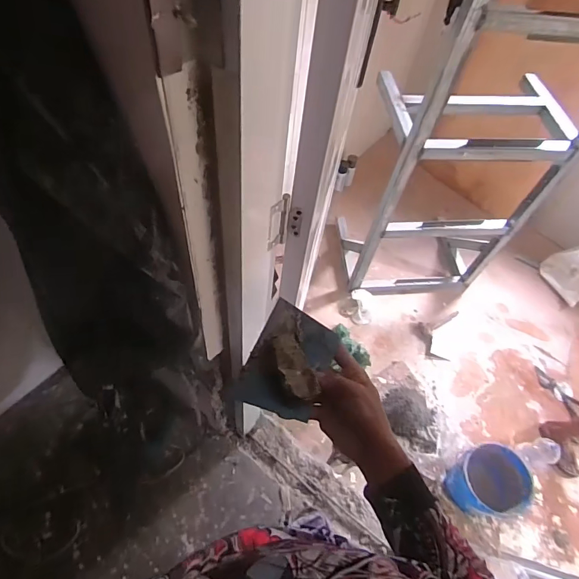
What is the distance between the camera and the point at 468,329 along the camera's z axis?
2.169 meters

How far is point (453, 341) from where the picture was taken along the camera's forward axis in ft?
6.844

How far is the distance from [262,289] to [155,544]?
1.022 metres

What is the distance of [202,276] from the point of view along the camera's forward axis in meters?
0.611

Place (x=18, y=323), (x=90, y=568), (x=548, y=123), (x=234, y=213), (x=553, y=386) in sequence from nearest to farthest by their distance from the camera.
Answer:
(x=234, y=213), (x=90, y=568), (x=18, y=323), (x=548, y=123), (x=553, y=386)

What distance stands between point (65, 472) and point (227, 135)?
1.345 metres

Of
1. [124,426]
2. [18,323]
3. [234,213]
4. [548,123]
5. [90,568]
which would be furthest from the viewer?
[548,123]

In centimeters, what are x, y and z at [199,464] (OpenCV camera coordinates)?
(-30.9, 60.1, 139.3)

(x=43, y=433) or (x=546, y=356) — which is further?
(x=546, y=356)

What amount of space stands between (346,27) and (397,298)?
1.864 m

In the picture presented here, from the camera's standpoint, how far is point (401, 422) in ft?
5.827

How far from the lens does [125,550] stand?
4.064ft

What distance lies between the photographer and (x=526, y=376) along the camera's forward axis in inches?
81.60

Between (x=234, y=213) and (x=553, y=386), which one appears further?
(x=553, y=386)

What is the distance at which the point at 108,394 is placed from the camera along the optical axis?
2.771 feet

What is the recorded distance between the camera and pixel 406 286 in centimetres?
219.2

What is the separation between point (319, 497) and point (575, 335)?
6.015 ft

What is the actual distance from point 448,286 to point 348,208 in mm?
743

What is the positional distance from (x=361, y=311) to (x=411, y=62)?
1.572m

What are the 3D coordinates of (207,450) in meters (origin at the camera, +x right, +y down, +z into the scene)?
(-0.285, 0.561, 1.414)

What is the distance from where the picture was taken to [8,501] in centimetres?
123.9

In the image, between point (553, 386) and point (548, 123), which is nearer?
point (548, 123)

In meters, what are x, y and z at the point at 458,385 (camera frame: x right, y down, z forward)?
(0.828, 0.470, 1.985)
